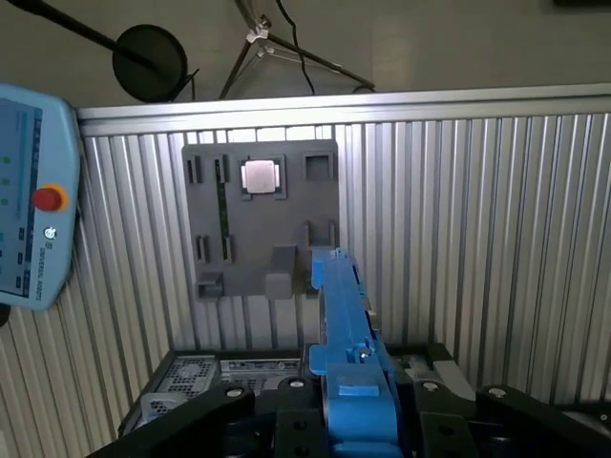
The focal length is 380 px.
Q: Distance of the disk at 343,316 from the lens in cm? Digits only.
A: 17
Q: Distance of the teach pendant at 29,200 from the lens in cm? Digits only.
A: 47
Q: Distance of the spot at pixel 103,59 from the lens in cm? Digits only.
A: 122
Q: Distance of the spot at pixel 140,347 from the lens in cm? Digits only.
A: 56
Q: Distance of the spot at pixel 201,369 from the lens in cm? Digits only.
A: 53
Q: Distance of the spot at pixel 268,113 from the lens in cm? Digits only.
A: 50
